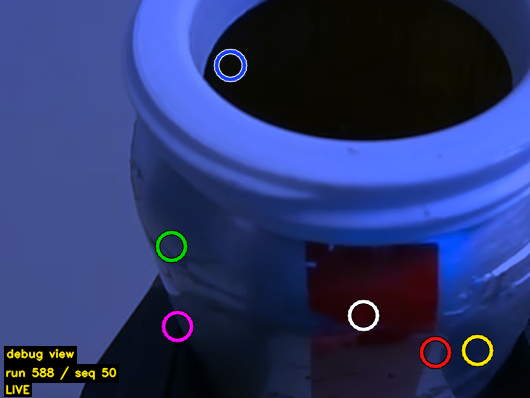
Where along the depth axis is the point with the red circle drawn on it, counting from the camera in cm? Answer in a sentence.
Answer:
Looking through the camera, the point with the red circle drawn on it is about 6.8cm away.
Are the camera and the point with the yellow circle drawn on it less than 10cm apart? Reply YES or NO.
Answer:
YES
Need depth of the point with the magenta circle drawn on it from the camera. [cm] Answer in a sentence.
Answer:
The camera sees the point with the magenta circle drawn on it at a depth of 9.2cm.
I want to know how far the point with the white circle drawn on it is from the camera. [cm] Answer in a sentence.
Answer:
The point with the white circle drawn on it has a depth from the camera of 6.2cm.
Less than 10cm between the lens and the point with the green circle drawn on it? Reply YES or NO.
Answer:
YES
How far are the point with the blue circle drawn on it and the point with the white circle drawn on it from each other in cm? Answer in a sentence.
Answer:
A string stretched from the point with the blue circle drawn on it to the point with the white circle drawn on it would measure 3.9cm.
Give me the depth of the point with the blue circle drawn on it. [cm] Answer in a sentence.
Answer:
From the look of it, the point with the blue circle drawn on it is 8.4cm from the camera.
